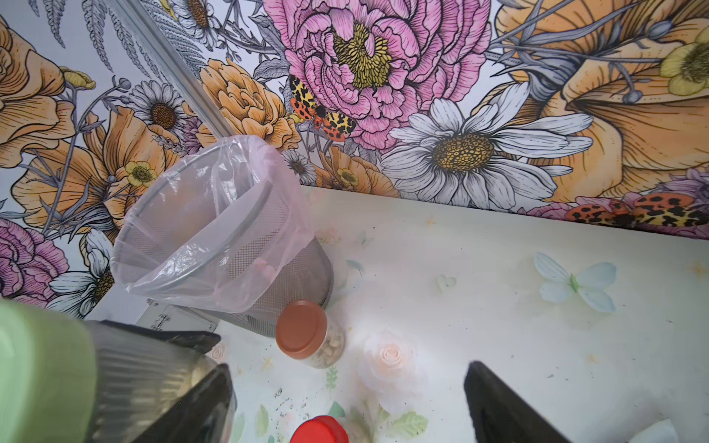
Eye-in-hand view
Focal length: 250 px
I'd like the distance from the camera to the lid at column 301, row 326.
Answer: It's roughly 38.4 cm from the lens.
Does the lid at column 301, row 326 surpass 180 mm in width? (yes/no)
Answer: No.
